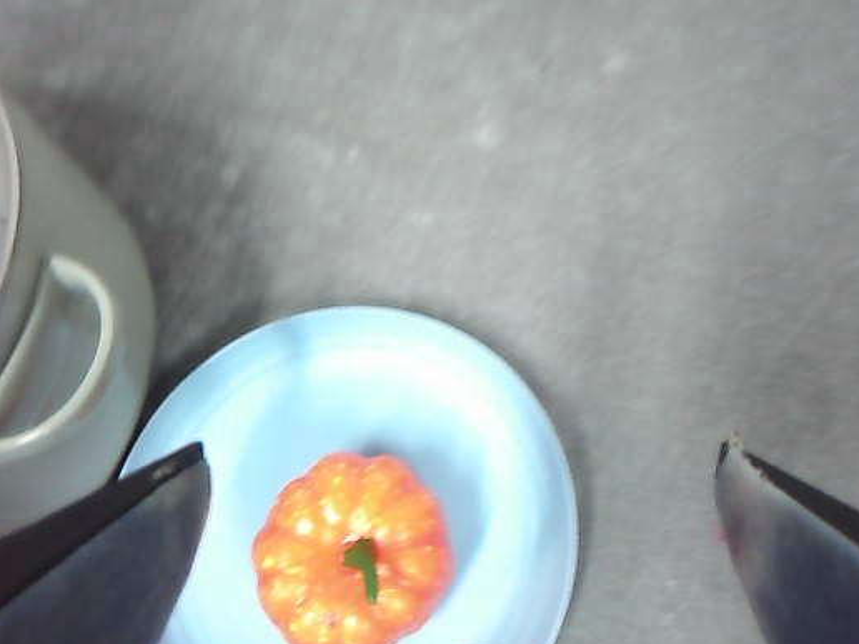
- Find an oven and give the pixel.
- oven not found
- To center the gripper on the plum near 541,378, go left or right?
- no plum in view
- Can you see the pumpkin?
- yes
